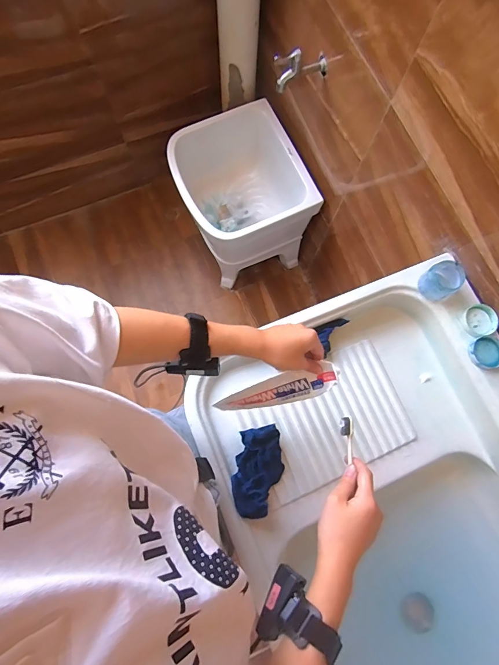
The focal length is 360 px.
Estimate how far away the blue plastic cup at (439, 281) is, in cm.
62.2
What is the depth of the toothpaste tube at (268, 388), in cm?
53.5
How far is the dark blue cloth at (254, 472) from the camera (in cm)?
56.4
